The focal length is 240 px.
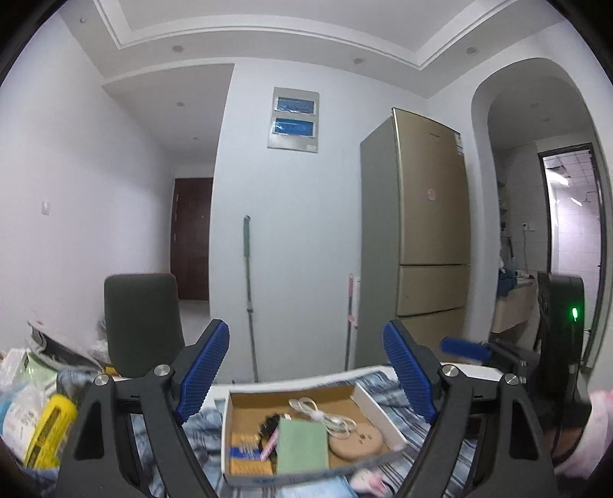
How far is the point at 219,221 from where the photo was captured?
133.0cm

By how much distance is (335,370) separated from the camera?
5.030ft

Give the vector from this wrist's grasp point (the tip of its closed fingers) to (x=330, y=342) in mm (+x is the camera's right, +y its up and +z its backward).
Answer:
(166, -525, -1383)

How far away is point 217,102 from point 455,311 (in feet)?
8.73

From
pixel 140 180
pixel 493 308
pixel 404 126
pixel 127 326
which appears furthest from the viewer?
pixel 140 180

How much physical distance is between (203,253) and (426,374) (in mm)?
4027

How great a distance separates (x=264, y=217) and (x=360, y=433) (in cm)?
126.5

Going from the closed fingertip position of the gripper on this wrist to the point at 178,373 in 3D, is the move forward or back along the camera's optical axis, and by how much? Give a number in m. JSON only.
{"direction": "back", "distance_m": 0.060}

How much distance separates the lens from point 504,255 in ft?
6.06

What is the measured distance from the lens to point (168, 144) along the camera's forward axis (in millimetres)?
2727

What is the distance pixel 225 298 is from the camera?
4.443 ft

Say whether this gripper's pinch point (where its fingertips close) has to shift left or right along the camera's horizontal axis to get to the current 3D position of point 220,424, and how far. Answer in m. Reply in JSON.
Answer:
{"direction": "left", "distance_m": 0.137}

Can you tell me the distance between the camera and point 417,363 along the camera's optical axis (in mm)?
78

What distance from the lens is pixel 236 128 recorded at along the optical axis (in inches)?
51.63

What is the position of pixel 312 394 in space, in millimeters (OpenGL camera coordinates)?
(11, -246, -379)

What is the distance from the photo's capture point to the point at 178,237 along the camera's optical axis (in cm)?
362.3

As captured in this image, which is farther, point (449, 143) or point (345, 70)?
point (345, 70)

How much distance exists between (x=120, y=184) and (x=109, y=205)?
309 mm

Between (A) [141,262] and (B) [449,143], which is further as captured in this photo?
(A) [141,262]

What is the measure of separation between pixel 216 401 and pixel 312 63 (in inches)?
81.76

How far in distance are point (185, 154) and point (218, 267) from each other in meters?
2.94

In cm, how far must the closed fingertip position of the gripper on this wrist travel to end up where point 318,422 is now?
29.0

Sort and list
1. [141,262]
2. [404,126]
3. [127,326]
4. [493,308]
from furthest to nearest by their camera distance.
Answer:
[141,262] → [493,308] → [404,126] → [127,326]

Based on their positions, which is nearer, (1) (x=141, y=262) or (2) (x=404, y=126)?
(2) (x=404, y=126)

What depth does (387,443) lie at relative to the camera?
0.26m

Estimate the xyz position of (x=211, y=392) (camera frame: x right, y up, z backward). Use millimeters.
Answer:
(-193, -273, -399)

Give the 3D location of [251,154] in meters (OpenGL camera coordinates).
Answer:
(-0.339, 0.656, -1.348)
